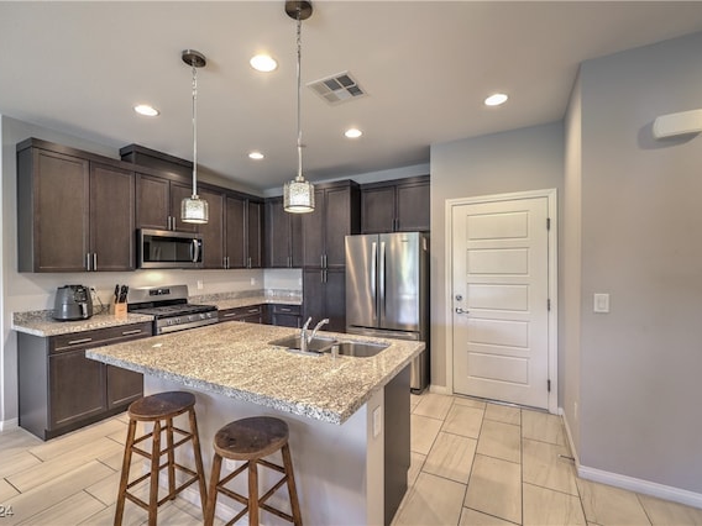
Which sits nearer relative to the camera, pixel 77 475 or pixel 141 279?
pixel 77 475

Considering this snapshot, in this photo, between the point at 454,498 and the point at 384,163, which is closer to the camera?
the point at 454,498

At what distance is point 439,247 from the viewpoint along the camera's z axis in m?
3.57

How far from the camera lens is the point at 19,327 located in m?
2.67

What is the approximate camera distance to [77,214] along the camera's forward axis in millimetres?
2899

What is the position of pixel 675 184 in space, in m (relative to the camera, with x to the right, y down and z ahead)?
(1.86, -0.45, 1.99)

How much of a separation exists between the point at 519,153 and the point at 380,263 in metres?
1.71

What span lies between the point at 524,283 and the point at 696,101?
170cm

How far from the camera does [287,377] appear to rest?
4.71 ft

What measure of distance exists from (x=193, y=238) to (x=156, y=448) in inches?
108

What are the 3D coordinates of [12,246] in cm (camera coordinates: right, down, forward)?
(-289, -14, 274)

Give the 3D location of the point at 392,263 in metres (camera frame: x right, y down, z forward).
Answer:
(0.44, 0.01, 3.62)

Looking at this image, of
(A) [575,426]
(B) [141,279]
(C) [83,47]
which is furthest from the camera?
(B) [141,279]

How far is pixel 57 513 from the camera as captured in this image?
181 cm

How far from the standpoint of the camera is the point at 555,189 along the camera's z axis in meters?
3.07

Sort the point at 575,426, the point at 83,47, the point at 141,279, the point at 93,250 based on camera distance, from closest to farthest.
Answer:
the point at 83,47 → the point at 575,426 → the point at 93,250 → the point at 141,279

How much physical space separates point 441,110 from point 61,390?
3.83 m

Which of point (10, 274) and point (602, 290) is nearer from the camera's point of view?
point (602, 290)

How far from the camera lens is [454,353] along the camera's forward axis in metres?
3.51

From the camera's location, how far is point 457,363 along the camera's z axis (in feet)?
11.5

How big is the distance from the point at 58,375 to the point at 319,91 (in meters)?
2.99

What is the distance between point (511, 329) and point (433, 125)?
2.07 m

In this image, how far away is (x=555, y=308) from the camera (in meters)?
3.08
